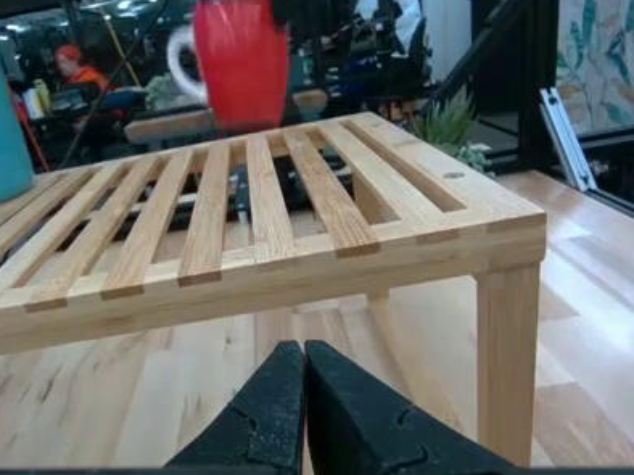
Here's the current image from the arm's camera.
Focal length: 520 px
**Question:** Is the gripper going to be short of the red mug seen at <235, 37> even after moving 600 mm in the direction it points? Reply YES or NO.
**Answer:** NO

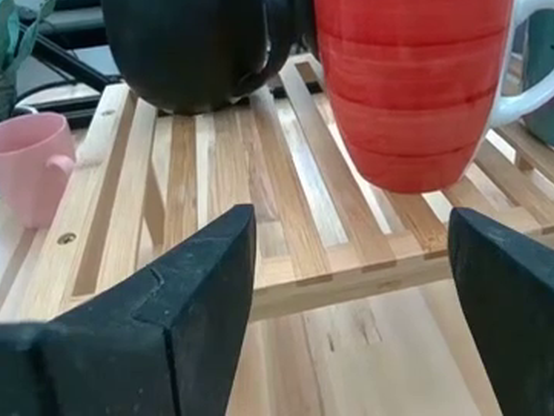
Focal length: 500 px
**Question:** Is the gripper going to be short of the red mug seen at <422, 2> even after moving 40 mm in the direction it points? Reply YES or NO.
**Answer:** YES

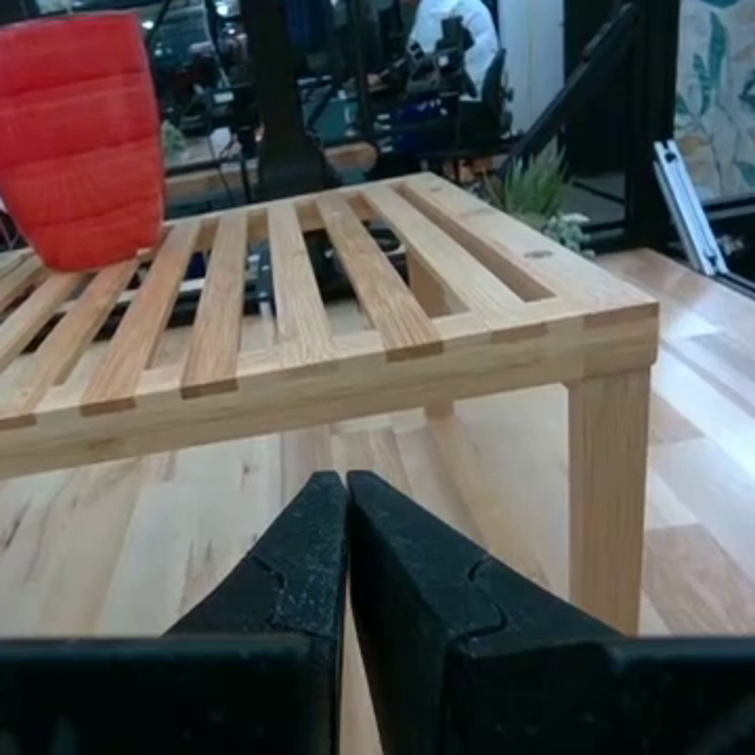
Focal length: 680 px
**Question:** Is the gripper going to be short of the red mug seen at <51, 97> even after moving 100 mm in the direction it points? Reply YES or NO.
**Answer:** YES

